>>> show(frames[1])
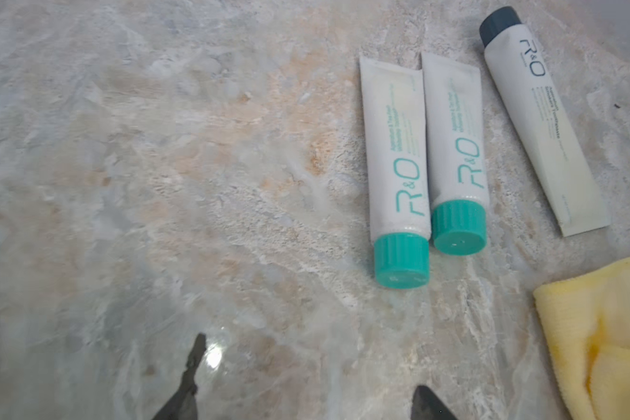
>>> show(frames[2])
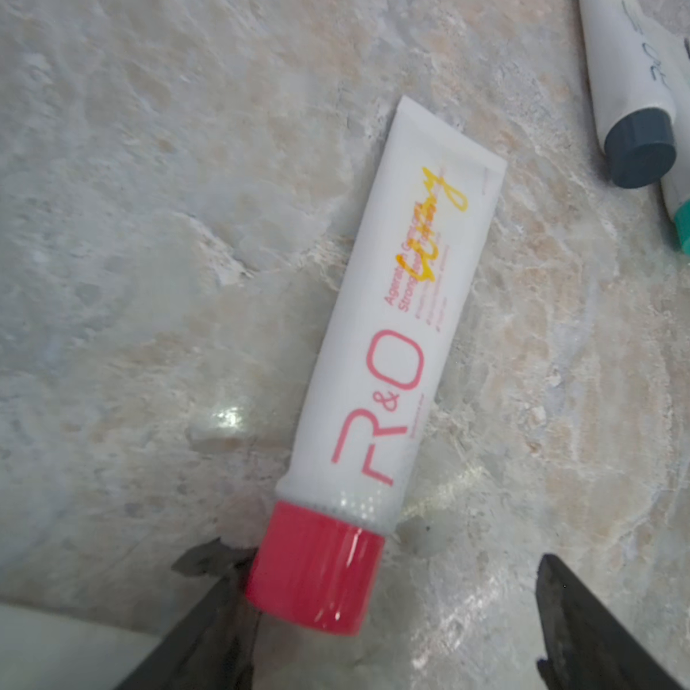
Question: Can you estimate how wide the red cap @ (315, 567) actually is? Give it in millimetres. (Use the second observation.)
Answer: 27 mm

